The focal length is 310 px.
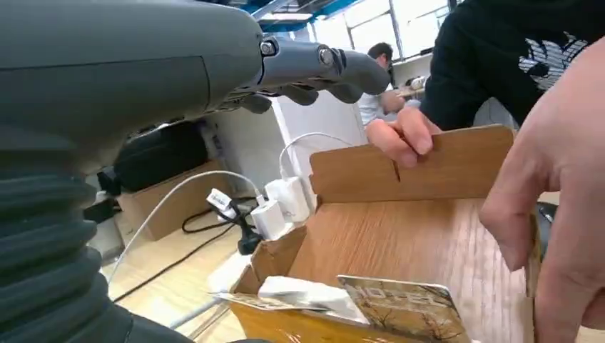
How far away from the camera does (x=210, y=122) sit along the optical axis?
32.47 inches
